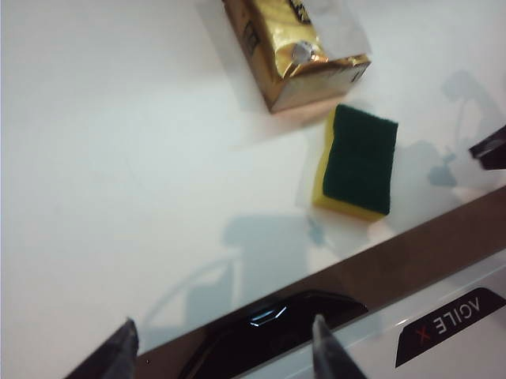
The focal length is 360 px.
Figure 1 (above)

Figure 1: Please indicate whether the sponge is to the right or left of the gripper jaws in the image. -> right
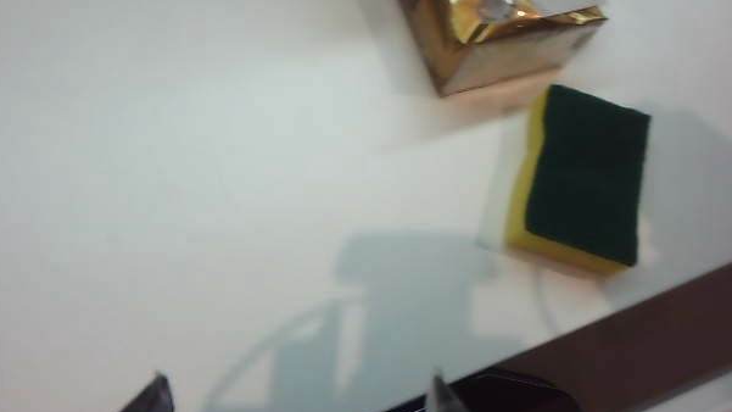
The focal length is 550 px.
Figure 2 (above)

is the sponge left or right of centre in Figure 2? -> right
